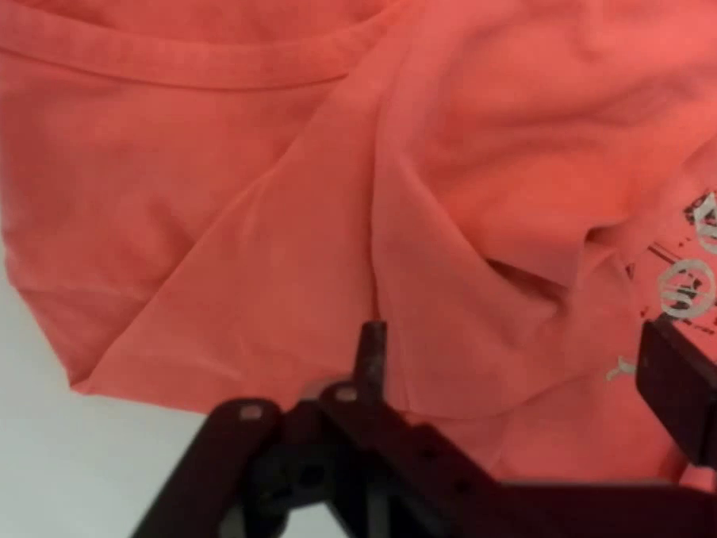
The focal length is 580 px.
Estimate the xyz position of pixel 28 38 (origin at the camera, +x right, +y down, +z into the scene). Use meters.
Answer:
(-0.088, -0.062, 0.165)

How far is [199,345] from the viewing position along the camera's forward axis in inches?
8.50

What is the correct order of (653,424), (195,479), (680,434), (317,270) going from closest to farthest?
1. (195,479)
2. (680,434)
3. (317,270)
4. (653,424)

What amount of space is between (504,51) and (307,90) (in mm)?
60

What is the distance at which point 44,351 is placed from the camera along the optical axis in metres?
0.225

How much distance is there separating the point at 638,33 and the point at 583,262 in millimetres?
72

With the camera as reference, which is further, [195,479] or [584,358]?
[584,358]

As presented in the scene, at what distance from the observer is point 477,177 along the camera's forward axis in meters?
0.188

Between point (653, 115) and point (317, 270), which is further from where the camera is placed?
point (317, 270)

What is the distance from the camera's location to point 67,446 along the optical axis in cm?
24.5

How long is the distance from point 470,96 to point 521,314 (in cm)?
7.8

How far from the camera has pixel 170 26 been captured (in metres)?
0.173

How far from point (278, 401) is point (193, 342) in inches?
1.55

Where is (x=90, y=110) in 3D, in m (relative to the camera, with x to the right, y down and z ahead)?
(-0.078, -0.046, 0.177)

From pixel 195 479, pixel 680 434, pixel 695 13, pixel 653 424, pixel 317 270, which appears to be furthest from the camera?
pixel 653 424

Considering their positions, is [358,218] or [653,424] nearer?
[358,218]

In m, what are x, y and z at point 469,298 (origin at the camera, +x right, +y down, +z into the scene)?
(0.038, 0.010, 0.194)

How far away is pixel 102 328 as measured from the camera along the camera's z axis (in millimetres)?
213

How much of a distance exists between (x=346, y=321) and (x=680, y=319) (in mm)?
130

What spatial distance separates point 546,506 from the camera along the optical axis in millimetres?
87

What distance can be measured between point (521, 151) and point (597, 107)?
2.6 cm

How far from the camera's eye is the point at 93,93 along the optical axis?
0.573 feet

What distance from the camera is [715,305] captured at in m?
0.215
